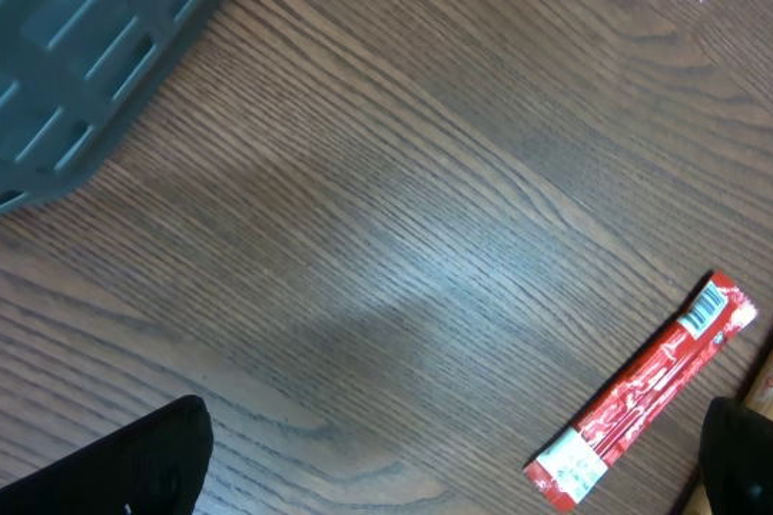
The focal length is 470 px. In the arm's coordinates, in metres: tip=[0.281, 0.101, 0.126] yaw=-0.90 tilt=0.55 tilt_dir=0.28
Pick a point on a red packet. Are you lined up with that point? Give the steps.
Red packet: at (570, 465)
Where the gripper would land: (383, 340)
Offset right in the picture ≈ 0.095 m
Offset up in the picture ≈ -0.065 m
Picture right, in the arm's axes = (cos(yaw), sin(yaw)) = (cos(-0.90), sin(-0.90)) = (0.622, -0.783)
Picture up, in the arm's axes = (-sin(yaw), cos(yaw)) = (0.783, 0.622)
Move = offset right · picture right + offset up · picture up = 0.095 · (0.622, -0.783) + (-0.065) · (0.783, 0.622) = (0.008, -0.115) m
Target = tip + move = (0.281, 0.101) + (0.008, -0.115) = (0.289, -0.014) m
Length of the move = √(0.008² + (-0.115)²) = 0.115 m
Lined up (within 0.02 m)? 0.115 ≥ 0.02, so no
